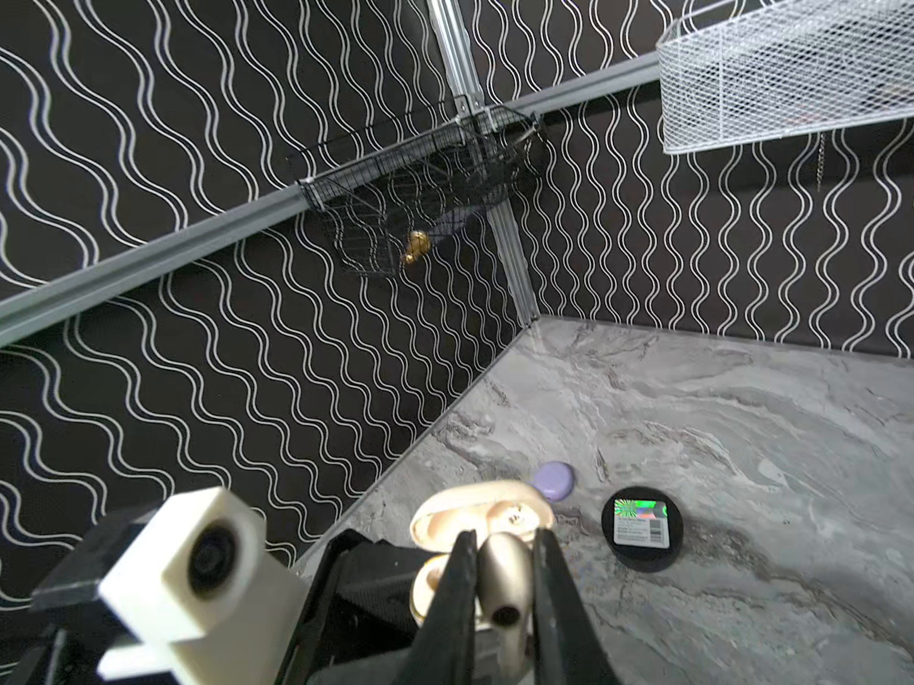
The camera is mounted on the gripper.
1. What gripper opening do I need for the label at (640, 525), in centimeters?
~5.4 cm
2. From where the camera stands, is the lid at (491, 506) or the label at (640, 525) closer?
The lid
